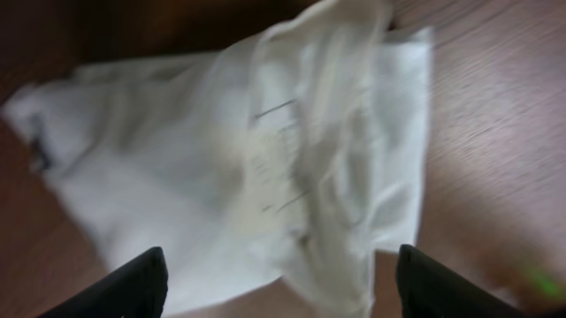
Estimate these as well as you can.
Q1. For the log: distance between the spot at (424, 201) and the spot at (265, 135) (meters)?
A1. 0.146 m or so.

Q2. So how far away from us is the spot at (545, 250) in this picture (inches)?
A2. 9.8 in, roughly.

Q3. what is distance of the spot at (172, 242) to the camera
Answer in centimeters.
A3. The spot at (172, 242) sits about 15.7 cm away.

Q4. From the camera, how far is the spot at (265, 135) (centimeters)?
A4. It's 14.1 cm away.

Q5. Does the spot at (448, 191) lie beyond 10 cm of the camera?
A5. Yes.

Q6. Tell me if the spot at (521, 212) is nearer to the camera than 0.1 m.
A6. No.

